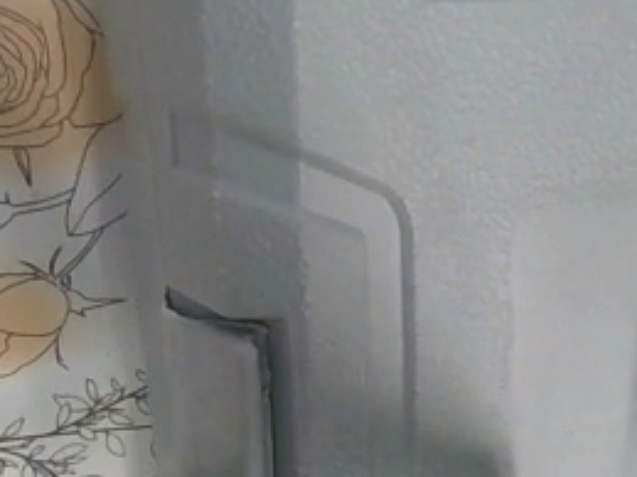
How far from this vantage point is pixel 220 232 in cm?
12.2

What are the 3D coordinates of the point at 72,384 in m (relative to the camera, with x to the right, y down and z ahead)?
(-0.041, 0.025, 0.162)

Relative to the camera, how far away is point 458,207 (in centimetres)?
13.0

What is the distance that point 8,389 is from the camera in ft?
0.516

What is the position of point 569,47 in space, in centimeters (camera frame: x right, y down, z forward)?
(3.4, -2.5, 13.3)

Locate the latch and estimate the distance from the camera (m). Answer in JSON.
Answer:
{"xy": [229, 448], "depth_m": 0.131}

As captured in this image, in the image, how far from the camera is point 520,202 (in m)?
0.134

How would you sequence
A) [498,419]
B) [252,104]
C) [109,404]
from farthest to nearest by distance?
[109,404], [498,419], [252,104]

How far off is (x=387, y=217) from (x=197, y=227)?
24 millimetres

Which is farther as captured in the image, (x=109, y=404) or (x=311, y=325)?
(x=109, y=404)

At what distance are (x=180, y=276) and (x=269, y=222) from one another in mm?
17

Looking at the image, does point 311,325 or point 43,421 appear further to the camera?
point 43,421

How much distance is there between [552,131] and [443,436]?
0.046 meters

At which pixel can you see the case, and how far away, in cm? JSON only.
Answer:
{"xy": [522, 158], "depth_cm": 13.3}

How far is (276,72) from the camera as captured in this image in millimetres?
117

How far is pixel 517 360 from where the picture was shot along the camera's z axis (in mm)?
140

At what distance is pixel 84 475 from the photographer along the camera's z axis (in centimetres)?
16.6

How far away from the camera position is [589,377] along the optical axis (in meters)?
0.148

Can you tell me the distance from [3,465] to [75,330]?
2.6 centimetres
